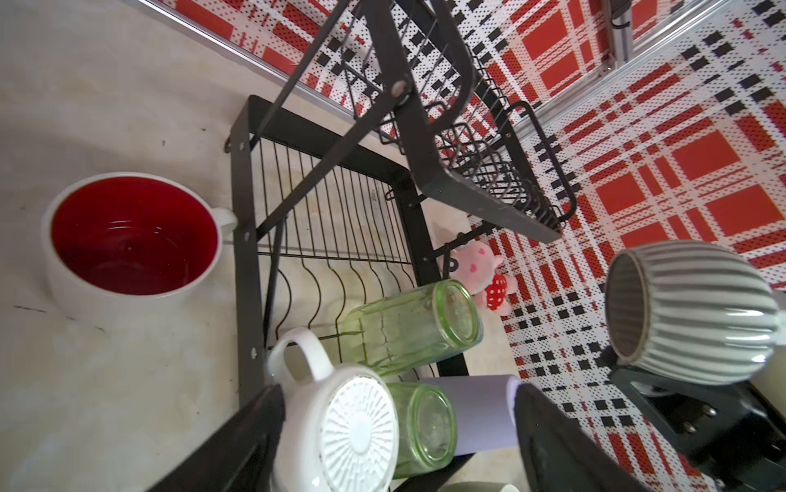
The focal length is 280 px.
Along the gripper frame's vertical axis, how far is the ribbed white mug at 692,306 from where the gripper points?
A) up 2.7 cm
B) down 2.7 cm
B)
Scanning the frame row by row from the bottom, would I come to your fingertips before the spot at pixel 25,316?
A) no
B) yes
B)
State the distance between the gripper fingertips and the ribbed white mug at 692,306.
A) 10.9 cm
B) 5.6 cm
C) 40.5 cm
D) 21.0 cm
D)
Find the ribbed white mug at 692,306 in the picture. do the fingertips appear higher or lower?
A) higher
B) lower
B)
